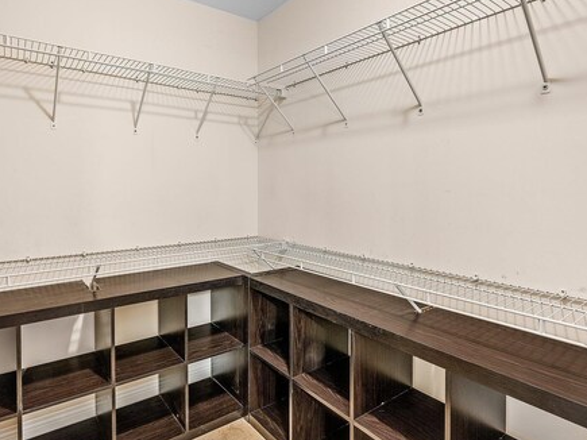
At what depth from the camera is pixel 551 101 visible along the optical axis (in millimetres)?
1284

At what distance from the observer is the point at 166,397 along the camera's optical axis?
1941 millimetres

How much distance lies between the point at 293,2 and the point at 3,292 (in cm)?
220

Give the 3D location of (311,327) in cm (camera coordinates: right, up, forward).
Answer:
(7, -48, 171)

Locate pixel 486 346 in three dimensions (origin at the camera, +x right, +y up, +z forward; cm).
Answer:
(57, -37, 120)

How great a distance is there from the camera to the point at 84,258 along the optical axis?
5.80 ft

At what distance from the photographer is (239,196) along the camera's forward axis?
2441mm

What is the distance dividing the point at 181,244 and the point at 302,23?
1513mm

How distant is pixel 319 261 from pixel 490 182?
90cm

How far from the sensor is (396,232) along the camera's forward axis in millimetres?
1749

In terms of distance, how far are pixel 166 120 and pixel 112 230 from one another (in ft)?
2.32

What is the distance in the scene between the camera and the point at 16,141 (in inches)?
61.1

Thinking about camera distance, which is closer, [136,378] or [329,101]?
[136,378]

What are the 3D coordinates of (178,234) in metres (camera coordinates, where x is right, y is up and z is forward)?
(-0.71, -0.08, 2.15)

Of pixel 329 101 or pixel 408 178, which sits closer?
pixel 408 178

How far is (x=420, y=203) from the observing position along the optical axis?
1.65m

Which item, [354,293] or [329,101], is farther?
[329,101]

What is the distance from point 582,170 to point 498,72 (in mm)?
434

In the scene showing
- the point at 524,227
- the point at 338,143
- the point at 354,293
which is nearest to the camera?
the point at 524,227

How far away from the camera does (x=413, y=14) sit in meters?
1.58

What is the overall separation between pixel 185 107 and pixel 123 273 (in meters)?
1.05

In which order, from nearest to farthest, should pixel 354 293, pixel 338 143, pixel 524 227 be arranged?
pixel 524 227 → pixel 354 293 → pixel 338 143

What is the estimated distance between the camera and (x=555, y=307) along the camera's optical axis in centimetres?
124
